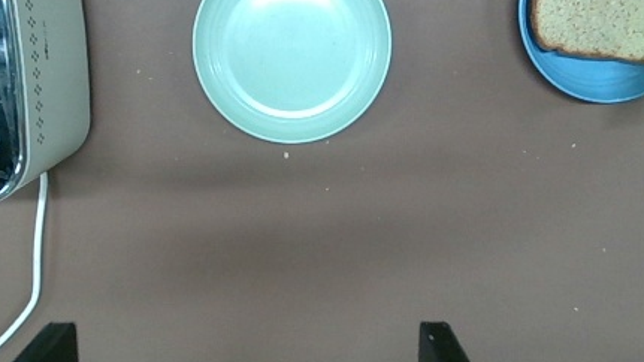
(1) Which side, left or right, should the arm veer to avoid clipping the toaster at (29, 50)?
(A) left (B) right
Solution: B
(2) If a hook dragged the toaster at (29, 50) horizontally until it lined up with the picture's centre, would it move right or left?
(A) right (B) left
Solution: A
